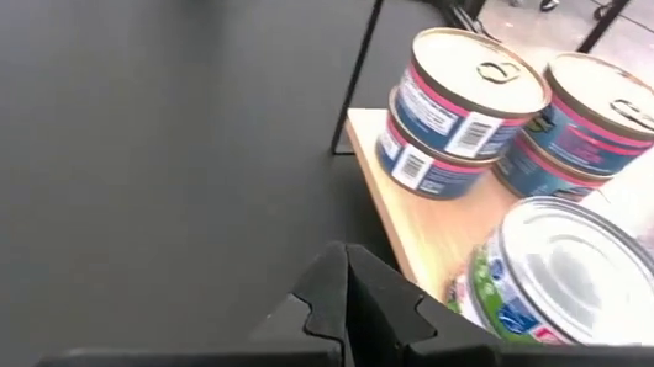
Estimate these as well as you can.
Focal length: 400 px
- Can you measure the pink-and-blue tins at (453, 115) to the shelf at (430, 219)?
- It's about 7.6 centimetres.
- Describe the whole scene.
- Several tins sit on a light wooden surface at the right, some of them stacked in pairs with blue and pink labels. A wide dark grey area fills the left side, and thin black poles are visible near the top. The black fingers of a gripper reach in from the bottom edge.
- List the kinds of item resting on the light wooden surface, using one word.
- Tins
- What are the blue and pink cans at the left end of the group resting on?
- They are stacked one on top of the other on the light wooden surface.
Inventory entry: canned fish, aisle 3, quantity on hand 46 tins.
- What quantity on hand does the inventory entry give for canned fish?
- The entry gives a quantity of 46 tins.
